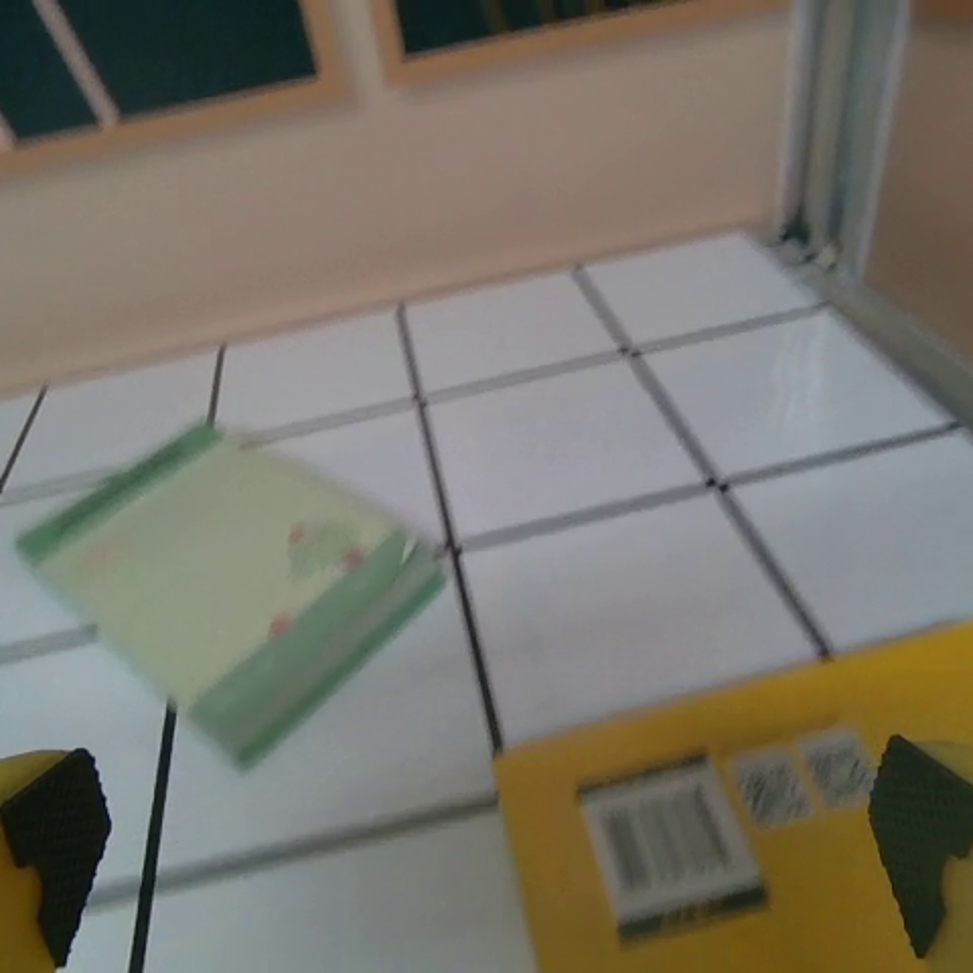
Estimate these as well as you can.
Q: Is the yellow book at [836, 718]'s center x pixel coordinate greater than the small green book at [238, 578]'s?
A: Yes.
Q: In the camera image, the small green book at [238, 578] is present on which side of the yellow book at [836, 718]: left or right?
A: Left.
